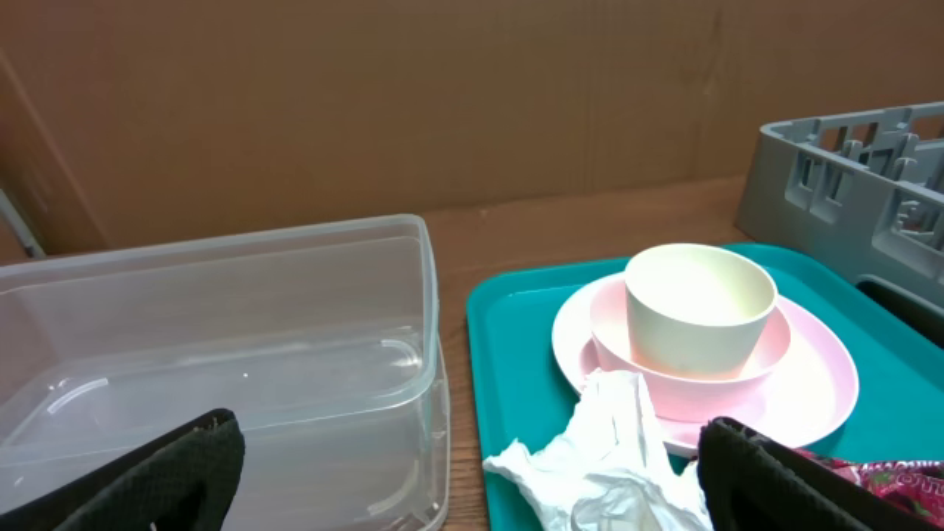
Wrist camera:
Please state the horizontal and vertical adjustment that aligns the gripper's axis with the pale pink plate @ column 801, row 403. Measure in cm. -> Right: 19.6 cm, down: 12.5 cm
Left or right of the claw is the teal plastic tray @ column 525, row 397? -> Right
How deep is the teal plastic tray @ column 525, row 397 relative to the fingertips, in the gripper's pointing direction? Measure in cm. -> About 18.1 cm
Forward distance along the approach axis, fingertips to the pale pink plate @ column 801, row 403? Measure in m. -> About 0.147 m
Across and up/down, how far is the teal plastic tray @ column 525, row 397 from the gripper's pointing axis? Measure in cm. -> Right: 3.6 cm, down: 15.0 cm
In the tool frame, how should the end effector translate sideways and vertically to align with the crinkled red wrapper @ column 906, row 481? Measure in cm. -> Right: 19.6 cm, down: 10.9 cm
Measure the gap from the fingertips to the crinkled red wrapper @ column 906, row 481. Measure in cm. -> About 23.9 cm
